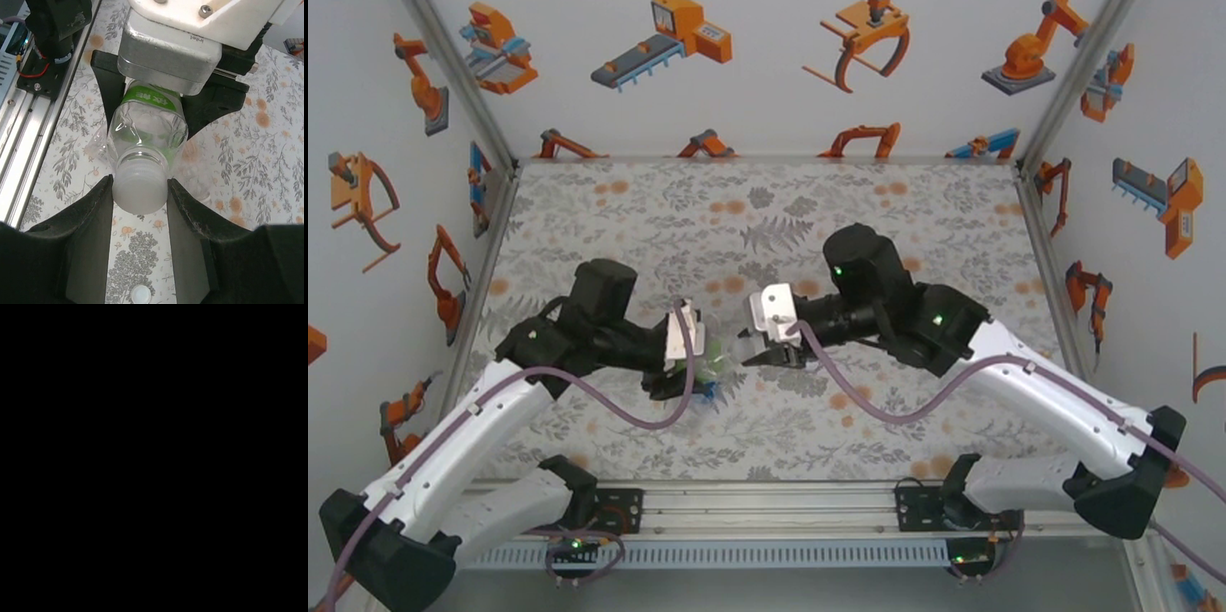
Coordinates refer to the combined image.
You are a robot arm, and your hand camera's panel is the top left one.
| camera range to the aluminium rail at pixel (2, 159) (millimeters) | 390 |
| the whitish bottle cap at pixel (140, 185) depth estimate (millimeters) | 137 |
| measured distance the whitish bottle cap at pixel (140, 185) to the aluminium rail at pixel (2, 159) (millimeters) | 344 |
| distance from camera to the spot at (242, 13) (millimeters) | 94 |
